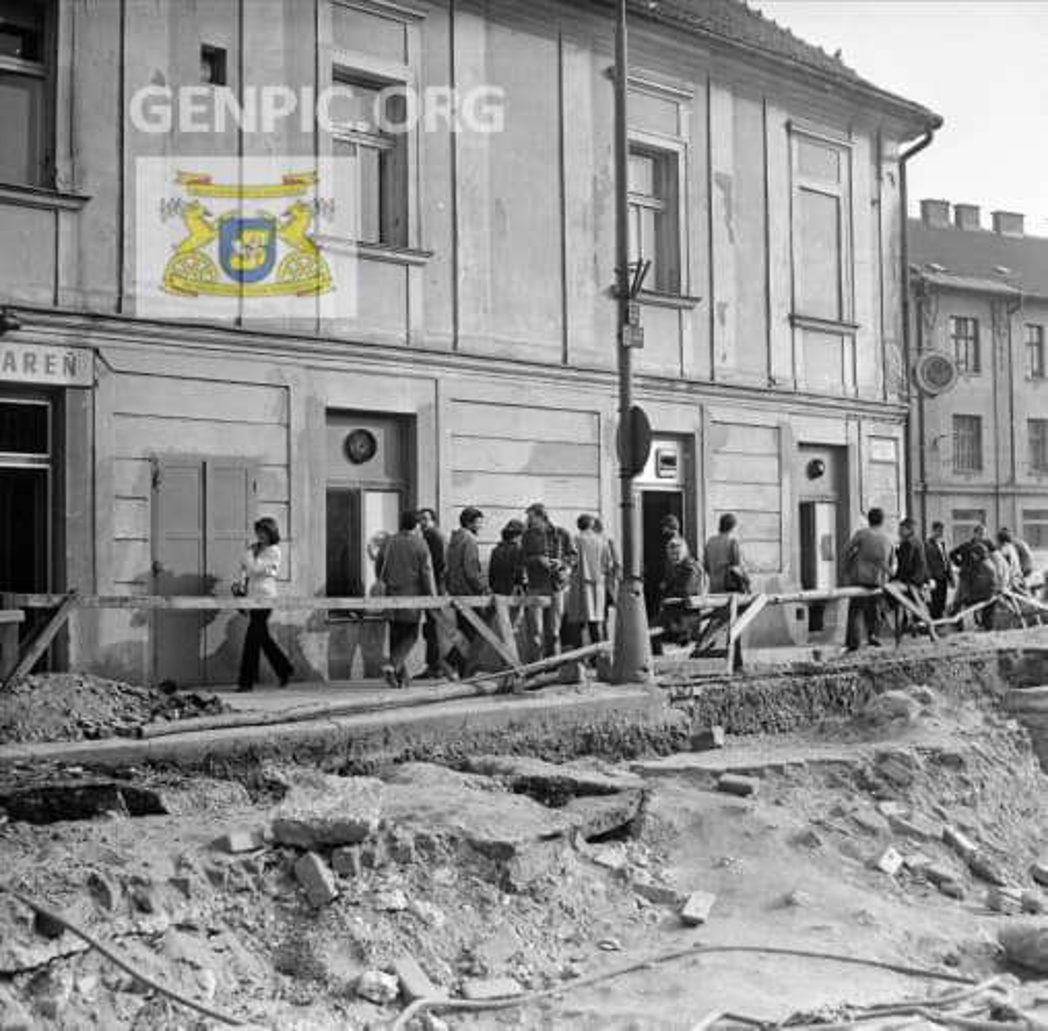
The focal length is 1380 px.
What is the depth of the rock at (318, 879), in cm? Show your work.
Endpoints: (305, 852), (327, 905)
Real span ≈ 26.6 cm
Apparent span = √((327 − 305)² + (905 − 852)²) = 57 px
Depth = focal length × real span / apparent span = 1380 × 26.6 / 57 = 644.0 cm
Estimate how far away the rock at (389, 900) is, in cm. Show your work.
Endpoints: (374, 900), (408, 900)
Real span ≈ 15.7 cm
Apparent span = 408 − 374 = 34 px
Depth = focal length × real span / apparent span = 1380 × 15.7 / 34 = 637.2 cm
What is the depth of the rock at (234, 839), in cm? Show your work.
Endpoints: (210, 846), (265, 839)
Real span ≈ 26.4 cm
Apparent span = √((265 − 210)² + (846 − 839)²) = 55 px
Depth = focal length × real span / apparent span = 1380 × 26.4 / 55 = 662.4 cm
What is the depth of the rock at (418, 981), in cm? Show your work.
Endpoints: (396, 958), (433, 999)
Real span ≈ 23.7 cm
Apparent span = √((433 − 396)² + (999 − 958)²) = 55 px
Depth = focal length × real span / apparent span = 1380 × 23.7 / 55 = 594.7 cm
